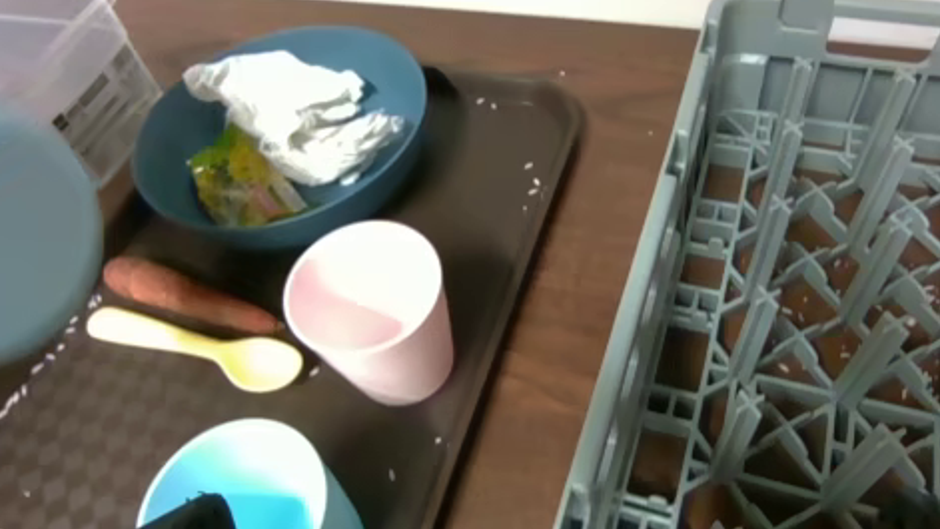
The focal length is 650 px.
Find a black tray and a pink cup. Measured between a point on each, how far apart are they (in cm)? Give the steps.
Black tray: pixel (120, 402), depth ~ 38.3 cm
Pink cup: pixel (364, 296), depth ~ 34.9 cm
Difference in the image plane ~ 16.8 cm
Depth difference = 38.3 - 34.9 = 3.4 cm
Straight-line distance = sqrt(difference in the image plane**2 + depth difference**2) = sqrt(16.8**2 + 3.4**2) = 17.1 cm
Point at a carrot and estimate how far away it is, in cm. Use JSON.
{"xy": [142, 282], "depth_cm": 39.9}
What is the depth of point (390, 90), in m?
0.471
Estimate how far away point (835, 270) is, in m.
0.378
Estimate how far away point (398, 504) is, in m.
0.335
